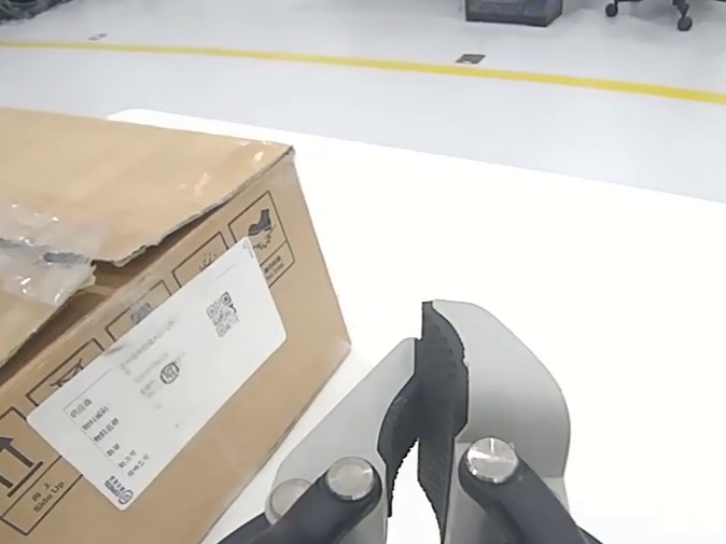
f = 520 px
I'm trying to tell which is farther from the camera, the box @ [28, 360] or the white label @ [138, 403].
The white label.

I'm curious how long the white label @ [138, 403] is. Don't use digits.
Thirteen centimetres.

